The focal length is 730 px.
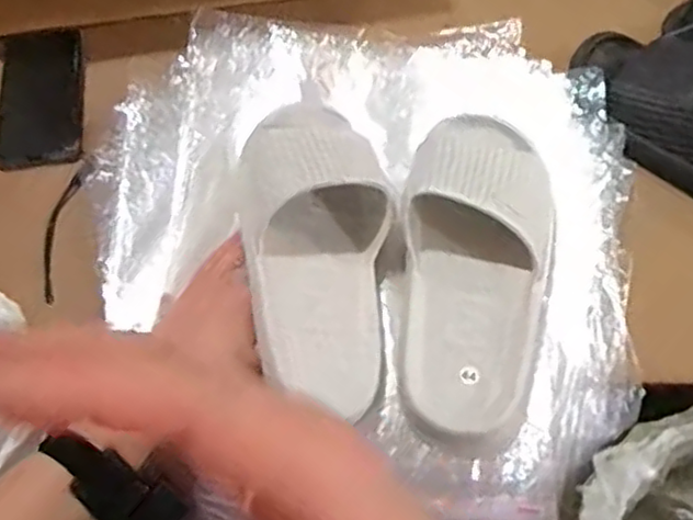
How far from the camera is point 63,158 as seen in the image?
65.8cm

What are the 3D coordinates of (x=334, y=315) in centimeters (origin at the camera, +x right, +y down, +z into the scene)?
(-0.8, 4.0, 52.9)

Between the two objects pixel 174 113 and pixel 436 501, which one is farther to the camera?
pixel 174 113

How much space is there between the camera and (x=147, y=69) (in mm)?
692

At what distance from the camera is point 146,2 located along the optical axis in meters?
0.80

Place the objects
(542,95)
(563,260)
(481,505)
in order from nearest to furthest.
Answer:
(481,505), (563,260), (542,95)

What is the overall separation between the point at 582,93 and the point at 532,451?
31.8 centimetres

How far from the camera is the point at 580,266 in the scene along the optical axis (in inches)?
22.17

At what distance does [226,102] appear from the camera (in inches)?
24.69

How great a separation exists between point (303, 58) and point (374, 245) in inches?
8.11

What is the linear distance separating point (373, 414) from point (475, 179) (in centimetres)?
18.9

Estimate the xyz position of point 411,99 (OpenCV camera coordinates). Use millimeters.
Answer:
(58, -142, 646)

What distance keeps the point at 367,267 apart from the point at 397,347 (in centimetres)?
6.6

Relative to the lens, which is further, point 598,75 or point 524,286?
point 598,75

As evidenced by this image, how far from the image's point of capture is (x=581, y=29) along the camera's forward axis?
78.1 cm

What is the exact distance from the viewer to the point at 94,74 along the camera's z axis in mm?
707

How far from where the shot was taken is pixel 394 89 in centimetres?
65.1

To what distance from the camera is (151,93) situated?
25.84 inches

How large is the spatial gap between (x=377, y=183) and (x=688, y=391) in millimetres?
291

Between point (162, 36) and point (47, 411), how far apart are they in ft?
2.34

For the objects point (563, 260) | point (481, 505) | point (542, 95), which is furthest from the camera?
point (542, 95)

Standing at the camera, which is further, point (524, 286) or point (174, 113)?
point (174, 113)

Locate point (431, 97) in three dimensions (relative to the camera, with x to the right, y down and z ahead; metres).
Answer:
(0.075, -0.144, 0.646)
